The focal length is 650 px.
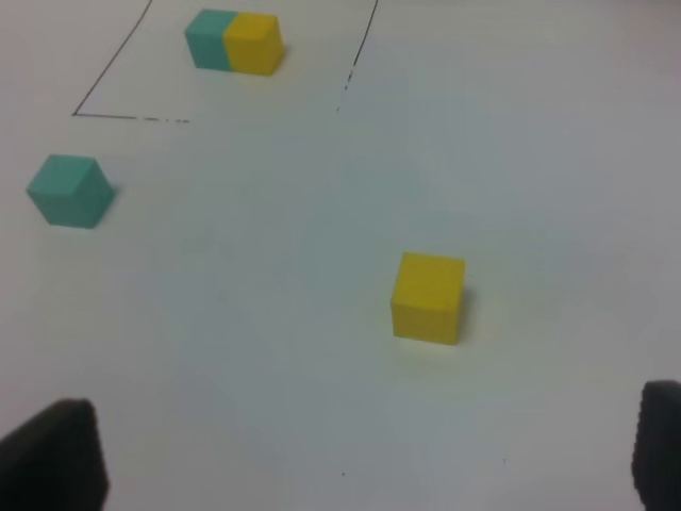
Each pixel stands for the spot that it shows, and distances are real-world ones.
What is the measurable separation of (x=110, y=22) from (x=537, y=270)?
0.520 m

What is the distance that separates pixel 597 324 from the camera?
40.5 cm

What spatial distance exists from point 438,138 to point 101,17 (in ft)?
1.342

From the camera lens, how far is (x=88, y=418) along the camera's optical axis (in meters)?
0.116

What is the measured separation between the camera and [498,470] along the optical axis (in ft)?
1.160

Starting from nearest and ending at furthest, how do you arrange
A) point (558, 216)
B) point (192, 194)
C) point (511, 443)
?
point (511, 443) < point (558, 216) < point (192, 194)

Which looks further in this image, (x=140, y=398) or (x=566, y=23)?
(x=566, y=23)

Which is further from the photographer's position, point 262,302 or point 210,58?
point 210,58

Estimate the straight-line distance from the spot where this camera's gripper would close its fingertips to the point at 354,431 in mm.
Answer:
265

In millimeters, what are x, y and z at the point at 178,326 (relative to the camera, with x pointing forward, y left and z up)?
(435, 110, -47)

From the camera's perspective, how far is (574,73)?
0.560 m

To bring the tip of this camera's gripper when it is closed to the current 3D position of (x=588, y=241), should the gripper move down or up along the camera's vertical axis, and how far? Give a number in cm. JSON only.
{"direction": "up", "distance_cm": 4.0}

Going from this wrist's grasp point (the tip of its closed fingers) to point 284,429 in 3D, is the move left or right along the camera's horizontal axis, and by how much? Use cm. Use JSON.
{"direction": "left", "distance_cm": 3.6}

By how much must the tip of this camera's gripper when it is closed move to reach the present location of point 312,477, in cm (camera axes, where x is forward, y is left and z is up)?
(24.1, 1.9, -9.3)

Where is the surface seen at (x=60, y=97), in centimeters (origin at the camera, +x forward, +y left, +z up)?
(61.2, 26.4, 14.9)

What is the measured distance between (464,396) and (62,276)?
0.297m

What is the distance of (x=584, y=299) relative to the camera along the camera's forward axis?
0.417 m

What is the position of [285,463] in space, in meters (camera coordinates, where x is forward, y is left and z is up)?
(0.367, 0.032, -0.117)

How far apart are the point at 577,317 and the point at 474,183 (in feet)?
0.436

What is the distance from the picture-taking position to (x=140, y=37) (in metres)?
0.664

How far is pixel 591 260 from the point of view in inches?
17.14

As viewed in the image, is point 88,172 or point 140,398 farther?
point 88,172

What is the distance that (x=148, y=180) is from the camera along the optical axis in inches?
20.82

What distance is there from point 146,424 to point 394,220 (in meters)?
0.217

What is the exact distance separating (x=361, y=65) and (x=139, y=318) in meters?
0.310

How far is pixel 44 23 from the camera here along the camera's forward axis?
702 millimetres

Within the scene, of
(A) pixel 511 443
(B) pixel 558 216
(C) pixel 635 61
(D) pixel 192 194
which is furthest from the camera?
(C) pixel 635 61
